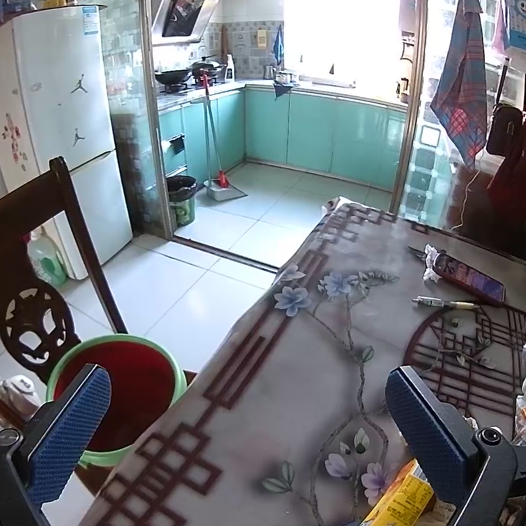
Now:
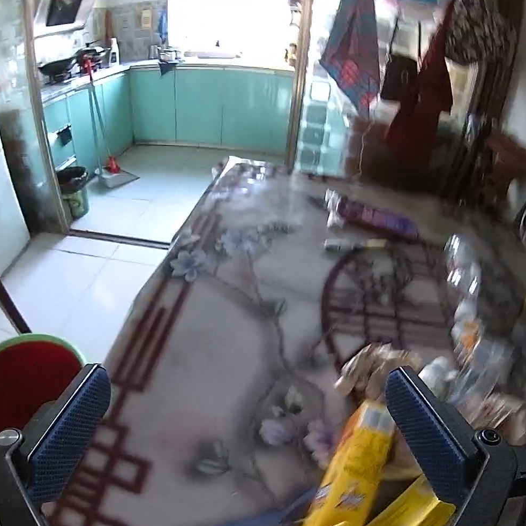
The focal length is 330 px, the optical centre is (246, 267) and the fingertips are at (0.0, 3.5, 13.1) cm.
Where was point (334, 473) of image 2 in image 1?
[378, 511]
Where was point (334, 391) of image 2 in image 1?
[397, 439]
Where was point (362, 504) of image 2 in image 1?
out of view
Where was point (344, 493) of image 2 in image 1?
out of view
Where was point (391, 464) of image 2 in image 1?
[428, 514]
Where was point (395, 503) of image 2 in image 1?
out of view
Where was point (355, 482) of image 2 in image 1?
[393, 522]
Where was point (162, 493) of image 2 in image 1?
[224, 499]
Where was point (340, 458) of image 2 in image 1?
[387, 499]
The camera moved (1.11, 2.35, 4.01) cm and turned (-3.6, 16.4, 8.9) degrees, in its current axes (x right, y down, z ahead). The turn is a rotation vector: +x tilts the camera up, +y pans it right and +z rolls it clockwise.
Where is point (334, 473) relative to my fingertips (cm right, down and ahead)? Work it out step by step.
Same point in image 1: (378, 511)
Lens distortion: too large to triangulate
Estimated depth ≈ 23.2 cm
Right of the camera ≈ 7.5 cm
Down from the camera ≈ 17.4 cm
From the fingertips = (right, down, depth) - fingertips = (7.5, 17.4, 23.2) - (0.0, 3.5, 13.1) = (7.5, 13.9, 10.1) cm
If I closed now, would that point be between the fingertips? no
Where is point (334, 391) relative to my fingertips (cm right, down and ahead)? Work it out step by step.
Same point in image 1: (397, 439)
Lens distortion: too large to triangulate
Estimated depth ≈ 34.2 cm
Right of the camera ≈ 9.9 cm
Down from the camera ≈ 13.9 cm
From the fingertips = (right, down, depth) - fingertips = (9.9, 13.9, 34.2) - (0.0, 3.5, 13.1) = (9.9, 10.4, 21.1) cm
If I closed now, would that point be between the fingertips? no
